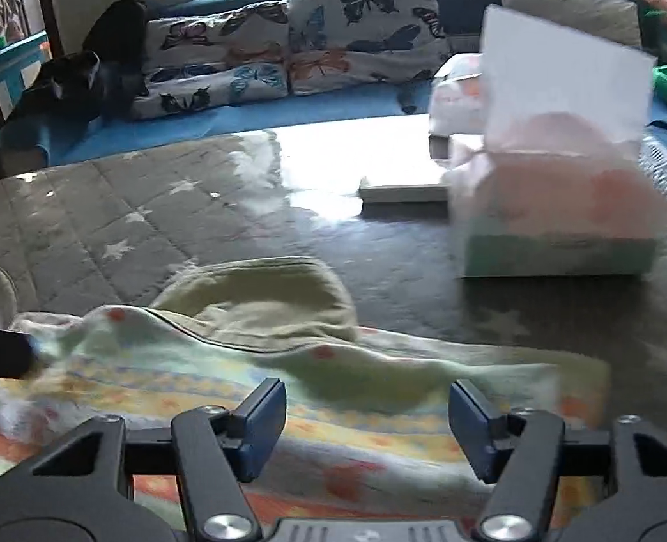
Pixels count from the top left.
the tissue box @ (551, 221) z distance from camera (centimetres): 22.8
depth excess of pixel (643, 89) over pixel (364, 419) (centimetres): 4.6
pixel (108, 171) camera depth (centimetres): 44.7
camera-to-pixel (487, 214) distance (centimetres): 23.3
Euclidean the tissue box @ (551, 221)–pixel (108, 171) (centimetres): 41.8
range to pixel (289, 155) (centimetres): 41.4
distance camera to pixel (304, 268) (centimetres): 25.3
sensor-to-pixel (37, 232) distance (centimetres): 37.3
